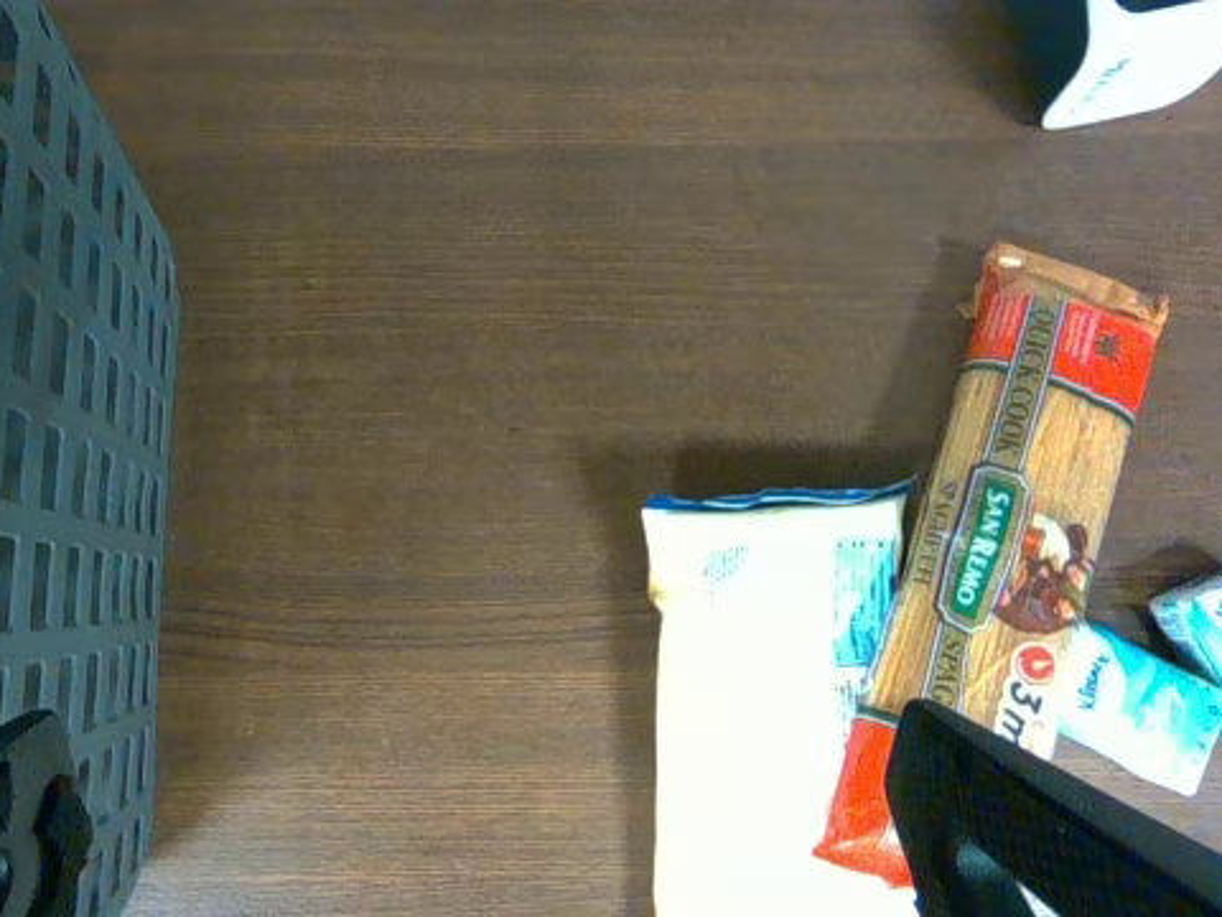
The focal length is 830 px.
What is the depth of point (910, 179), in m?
0.454
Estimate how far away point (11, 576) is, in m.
0.229
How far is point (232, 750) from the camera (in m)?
0.404
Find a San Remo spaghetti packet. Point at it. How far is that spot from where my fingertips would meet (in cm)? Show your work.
Where the fingertips would meet: at (480, 753), depth ≈ 9.5 cm
San Remo spaghetti packet: at (1062, 334), depth ≈ 40.0 cm
Ahead = object depth - fingertip depth = 40.0 - 9.5 = 30.5 cm
Right of the fingertips ≈ 28.1 cm
Down from the fingertips ≈ -9.5 cm
Total distance = sqrt(ahead^2 + right^2 + down^2) = sqrt(30.5^2 + 28.1^2 + (-9.5)^2) = 42.5 cm
